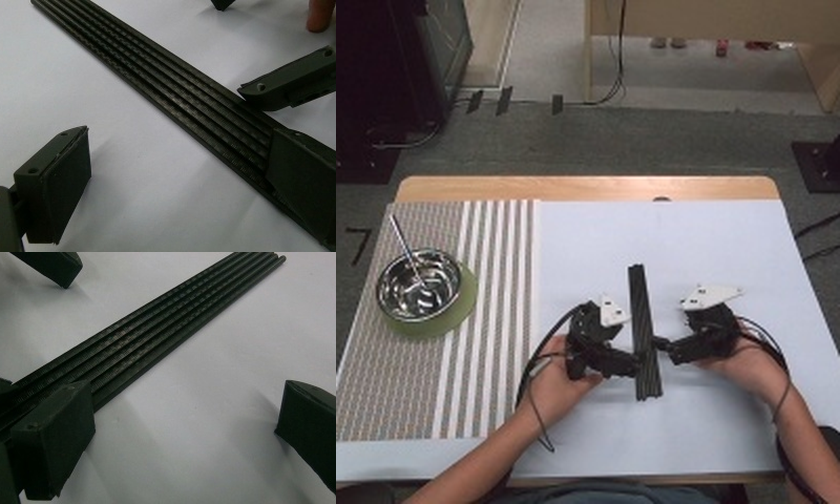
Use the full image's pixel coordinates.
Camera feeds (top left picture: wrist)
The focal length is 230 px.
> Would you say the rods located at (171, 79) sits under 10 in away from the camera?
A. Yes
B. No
A.
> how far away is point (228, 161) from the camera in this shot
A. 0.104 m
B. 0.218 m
A.
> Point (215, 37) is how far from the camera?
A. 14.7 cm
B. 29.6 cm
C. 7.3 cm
A.
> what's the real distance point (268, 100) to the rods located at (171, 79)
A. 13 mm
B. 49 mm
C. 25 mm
B.
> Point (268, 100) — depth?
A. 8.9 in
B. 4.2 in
B.
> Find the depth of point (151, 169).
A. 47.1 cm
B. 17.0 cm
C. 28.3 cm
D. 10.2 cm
D.
